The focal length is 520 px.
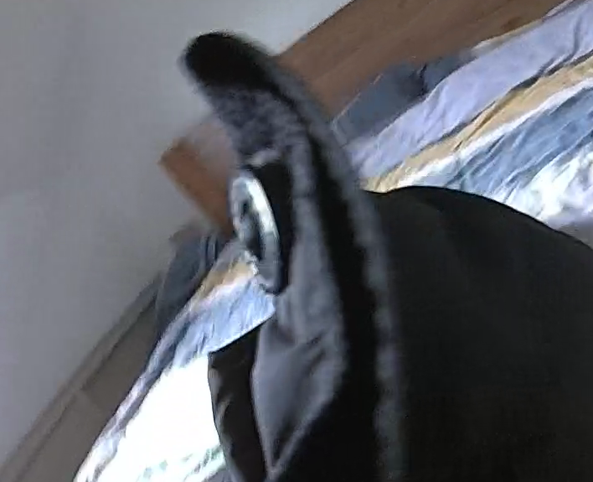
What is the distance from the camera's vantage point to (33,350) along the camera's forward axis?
165.1 cm

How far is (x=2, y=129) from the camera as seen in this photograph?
72.92 inches

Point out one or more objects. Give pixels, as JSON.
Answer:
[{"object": "cuff", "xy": [403, 378]}, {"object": "metal snap", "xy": [257, 218]}]

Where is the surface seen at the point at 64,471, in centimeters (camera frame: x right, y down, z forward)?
(-80.4, 74.9, 149.5)

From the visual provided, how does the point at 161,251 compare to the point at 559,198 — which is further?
the point at 161,251

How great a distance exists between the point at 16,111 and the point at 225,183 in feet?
3.187

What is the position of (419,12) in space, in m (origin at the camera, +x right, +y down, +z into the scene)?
(0.405, -0.800, 1.618)

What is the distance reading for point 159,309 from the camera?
2.131 meters

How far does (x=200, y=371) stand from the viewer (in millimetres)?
1062

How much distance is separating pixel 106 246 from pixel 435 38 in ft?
5.244

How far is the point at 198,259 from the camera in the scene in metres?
1.962

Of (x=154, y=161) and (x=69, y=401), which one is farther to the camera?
(x=154, y=161)

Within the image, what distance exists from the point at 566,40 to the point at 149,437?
1432 millimetres

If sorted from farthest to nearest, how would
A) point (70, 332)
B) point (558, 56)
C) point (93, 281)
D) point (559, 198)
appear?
point (93, 281) → point (70, 332) → point (558, 56) → point (559, 198)

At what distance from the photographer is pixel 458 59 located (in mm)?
1569

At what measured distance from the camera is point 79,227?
212.5 centimetres

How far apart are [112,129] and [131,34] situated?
0.427 m

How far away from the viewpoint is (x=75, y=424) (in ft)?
5.360
